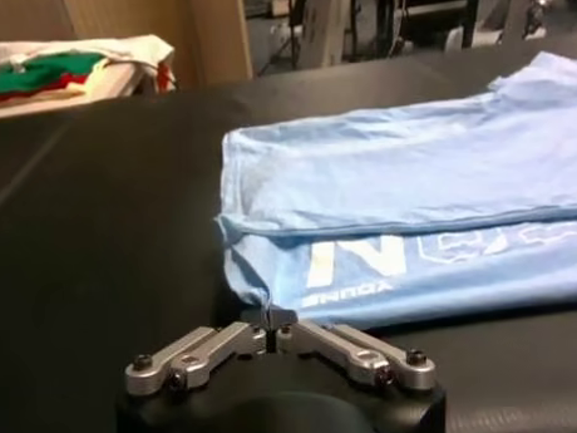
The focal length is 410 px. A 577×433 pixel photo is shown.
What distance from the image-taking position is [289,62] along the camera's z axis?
3.622 meters

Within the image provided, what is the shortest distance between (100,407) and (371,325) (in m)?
0.161

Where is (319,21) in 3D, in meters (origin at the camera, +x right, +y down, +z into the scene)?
(0.184, -1.195, 2.557)

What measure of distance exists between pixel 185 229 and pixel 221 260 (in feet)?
0.177

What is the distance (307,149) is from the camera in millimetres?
406

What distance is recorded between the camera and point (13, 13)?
5.075 ft

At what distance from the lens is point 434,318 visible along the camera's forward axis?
0.847ft

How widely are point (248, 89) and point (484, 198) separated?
384 millimetres

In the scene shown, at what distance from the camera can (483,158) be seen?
0.367m

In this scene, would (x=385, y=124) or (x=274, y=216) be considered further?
(x=385, y=124)

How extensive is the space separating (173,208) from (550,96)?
1.299 feet

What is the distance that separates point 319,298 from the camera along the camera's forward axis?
26.3 centimetres

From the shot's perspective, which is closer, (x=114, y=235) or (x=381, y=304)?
(x=381, y=304)

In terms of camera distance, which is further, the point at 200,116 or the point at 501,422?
the point at 200,116

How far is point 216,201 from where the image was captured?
0.364 metres

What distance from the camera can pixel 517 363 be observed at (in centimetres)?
21.7

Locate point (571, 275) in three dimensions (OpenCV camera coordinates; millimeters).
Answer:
(163, 34, 254)
